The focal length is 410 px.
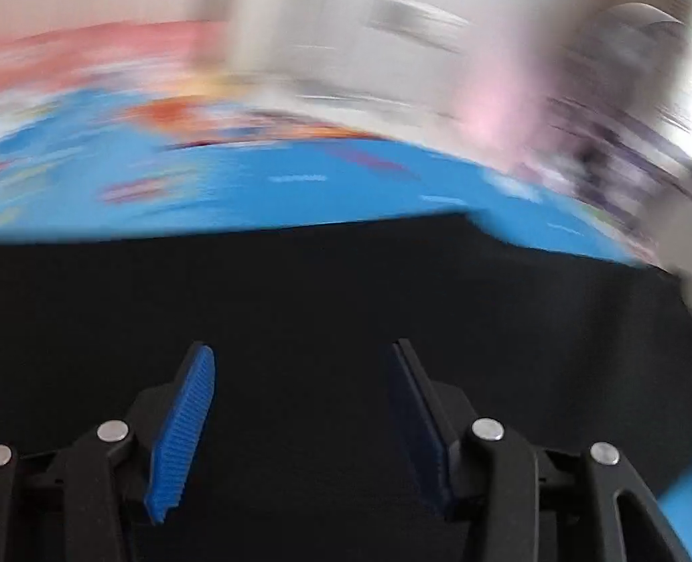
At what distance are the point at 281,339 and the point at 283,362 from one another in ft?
0.051

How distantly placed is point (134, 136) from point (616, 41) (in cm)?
93.1

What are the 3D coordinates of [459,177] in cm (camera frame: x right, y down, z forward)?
(15.1, -13.3, 52.0)

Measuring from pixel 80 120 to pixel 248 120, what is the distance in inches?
8.18

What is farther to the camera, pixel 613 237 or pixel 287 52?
pixel 287 52

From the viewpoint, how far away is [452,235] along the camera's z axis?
0.334 metres

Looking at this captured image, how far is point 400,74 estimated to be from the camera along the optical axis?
878 millimetres

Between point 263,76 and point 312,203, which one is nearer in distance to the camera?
point 312,203

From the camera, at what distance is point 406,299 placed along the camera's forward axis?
27.0cm

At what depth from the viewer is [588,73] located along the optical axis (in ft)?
2.470

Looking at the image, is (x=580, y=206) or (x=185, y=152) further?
(x=580, y=206)

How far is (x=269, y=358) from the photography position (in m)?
0.207

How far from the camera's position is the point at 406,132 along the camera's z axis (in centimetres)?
73.7

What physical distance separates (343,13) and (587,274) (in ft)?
2.464

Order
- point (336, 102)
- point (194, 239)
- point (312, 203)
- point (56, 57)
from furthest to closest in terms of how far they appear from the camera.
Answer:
point (336, 102), point (56, 57), point (312, 203), point (194, 239)

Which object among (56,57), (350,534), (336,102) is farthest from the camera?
(336,102)

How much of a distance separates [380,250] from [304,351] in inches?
4.34

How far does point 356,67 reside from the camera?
0.859 meters

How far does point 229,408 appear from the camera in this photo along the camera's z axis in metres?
0.178

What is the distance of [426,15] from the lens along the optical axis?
31.00 inches

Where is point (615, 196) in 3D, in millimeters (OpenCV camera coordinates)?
(599, -169, 754)

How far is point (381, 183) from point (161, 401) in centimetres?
37.4

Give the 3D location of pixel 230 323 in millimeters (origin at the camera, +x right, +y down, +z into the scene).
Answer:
(-62, 24, 215)
